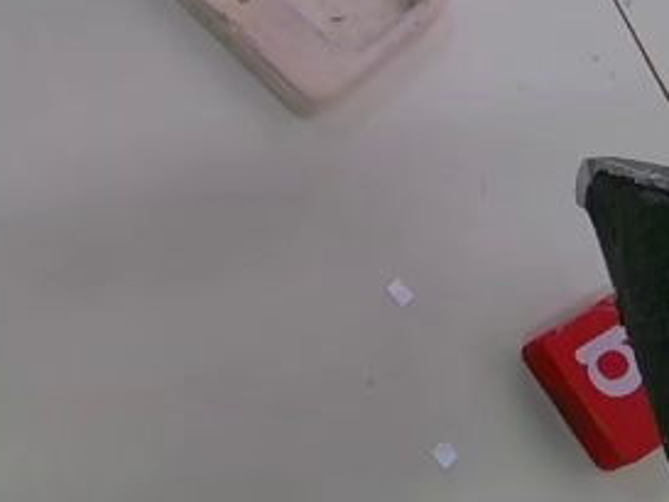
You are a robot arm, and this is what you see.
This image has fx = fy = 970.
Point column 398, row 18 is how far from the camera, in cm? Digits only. 24.0
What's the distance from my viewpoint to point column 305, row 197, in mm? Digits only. 209
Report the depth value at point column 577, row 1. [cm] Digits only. 26.2
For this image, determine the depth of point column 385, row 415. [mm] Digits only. 194
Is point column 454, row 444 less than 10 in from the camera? Yes
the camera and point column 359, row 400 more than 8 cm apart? Yes
